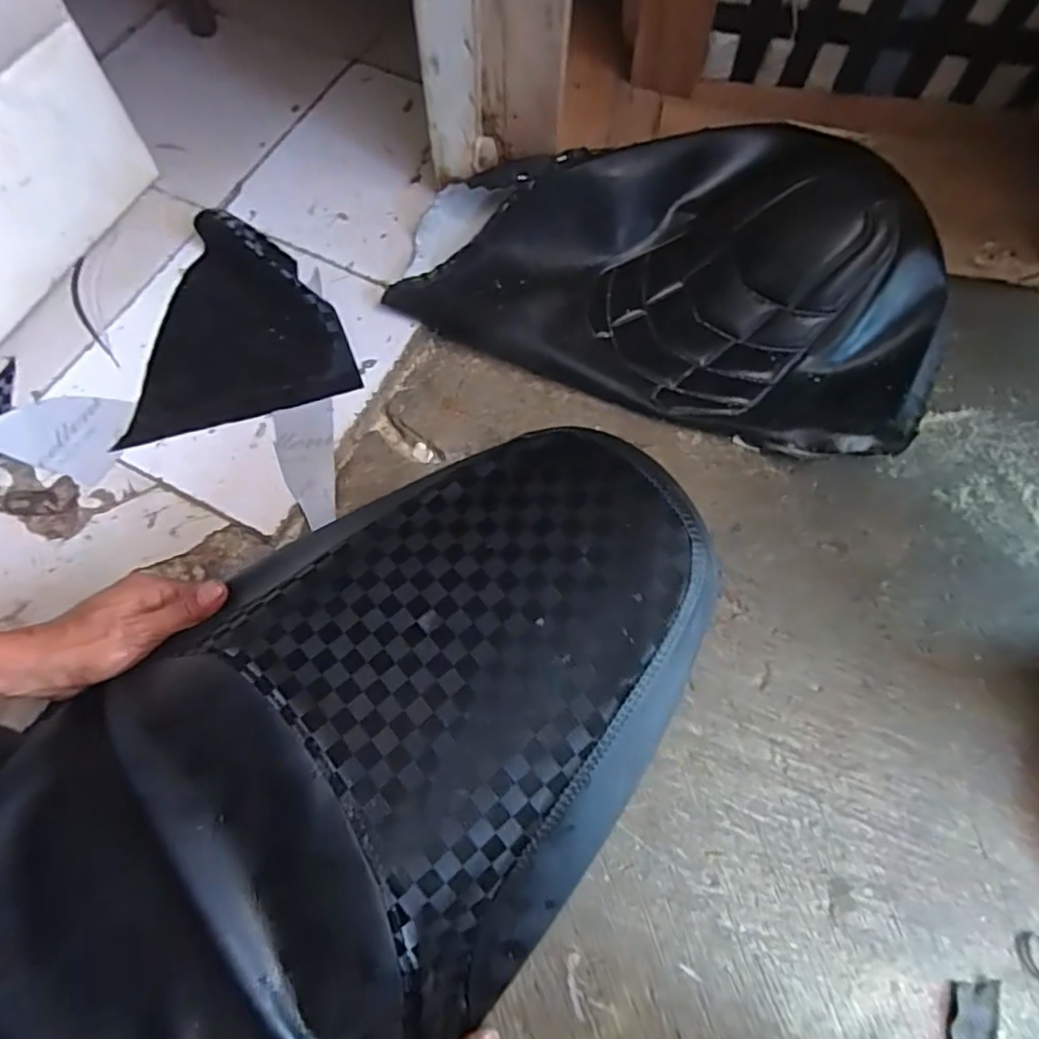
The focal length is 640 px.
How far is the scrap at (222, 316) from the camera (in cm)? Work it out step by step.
Endpoints: (141, 386), (362, 386)
Physical size ≈ 22.9 cm
Size in pixels = 362 - 141 = 221 px
Distance = focal length · physical size / size in pixels = 640 · 22.9 / 221 = 66.3 cm
